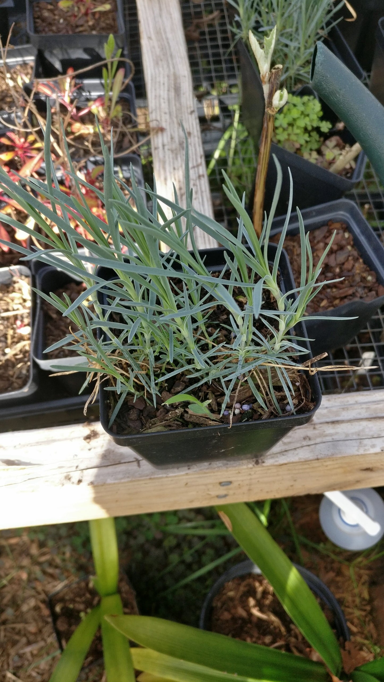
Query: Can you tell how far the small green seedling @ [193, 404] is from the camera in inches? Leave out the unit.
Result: 9.9
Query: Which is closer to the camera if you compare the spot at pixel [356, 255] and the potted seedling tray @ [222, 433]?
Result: potted seedling tray @ [222, 433]
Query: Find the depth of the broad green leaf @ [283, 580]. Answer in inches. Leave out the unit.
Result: 13.7
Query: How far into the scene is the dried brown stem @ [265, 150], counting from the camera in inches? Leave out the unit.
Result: 11.7
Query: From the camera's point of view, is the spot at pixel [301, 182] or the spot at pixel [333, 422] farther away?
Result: spot at pixel [301, 182]
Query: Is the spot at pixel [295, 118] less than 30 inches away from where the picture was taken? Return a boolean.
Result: True
